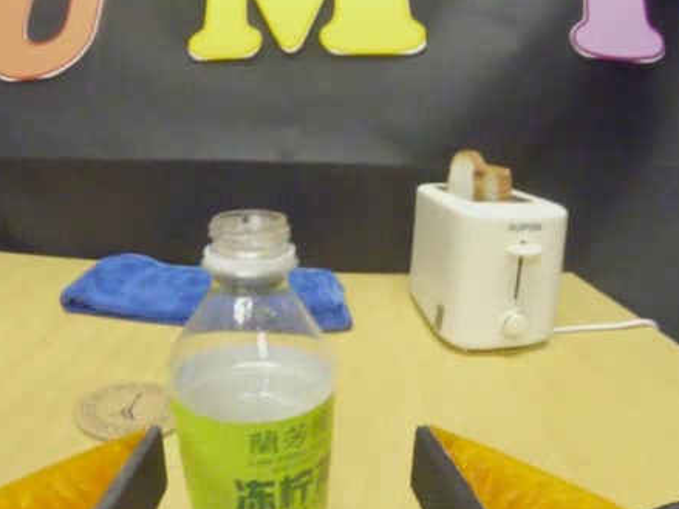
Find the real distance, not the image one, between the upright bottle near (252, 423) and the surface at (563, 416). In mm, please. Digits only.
305
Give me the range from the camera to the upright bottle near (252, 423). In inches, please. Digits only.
5.8
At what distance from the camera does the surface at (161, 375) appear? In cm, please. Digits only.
41.1
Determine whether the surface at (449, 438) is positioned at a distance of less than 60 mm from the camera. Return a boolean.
false
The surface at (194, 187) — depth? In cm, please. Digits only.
71.8
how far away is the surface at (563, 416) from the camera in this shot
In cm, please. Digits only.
35.3
